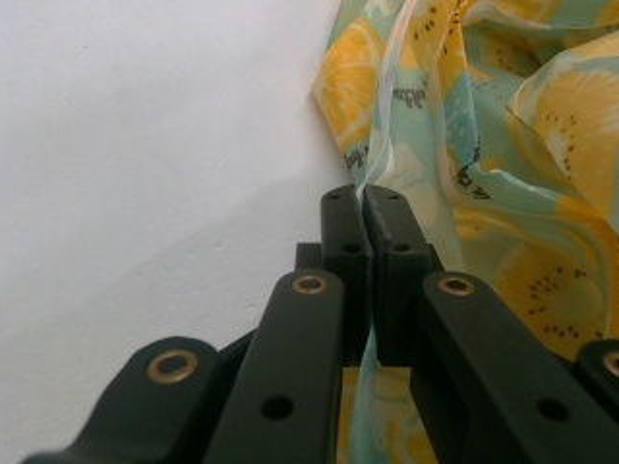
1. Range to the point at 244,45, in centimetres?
15.9 centimetres
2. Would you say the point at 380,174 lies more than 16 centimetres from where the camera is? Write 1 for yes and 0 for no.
0
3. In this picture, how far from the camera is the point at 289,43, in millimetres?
164 millimetres
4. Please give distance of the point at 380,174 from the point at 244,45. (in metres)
0.081 metres
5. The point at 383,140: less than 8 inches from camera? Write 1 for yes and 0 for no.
1
